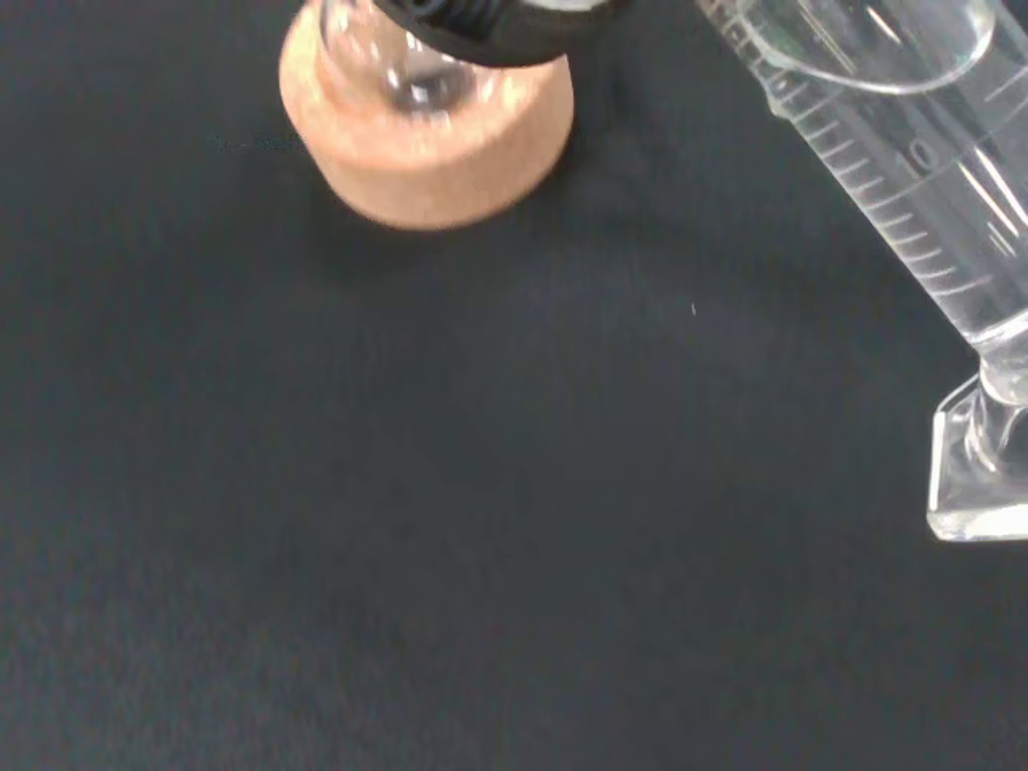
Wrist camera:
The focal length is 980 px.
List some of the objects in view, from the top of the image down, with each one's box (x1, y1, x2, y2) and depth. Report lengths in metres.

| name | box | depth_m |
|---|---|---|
| round glass flask | [320, 0, 498, 119] | 0.245 |
| cork ring stand | [279, 0, 573, 230] | 0.255 |

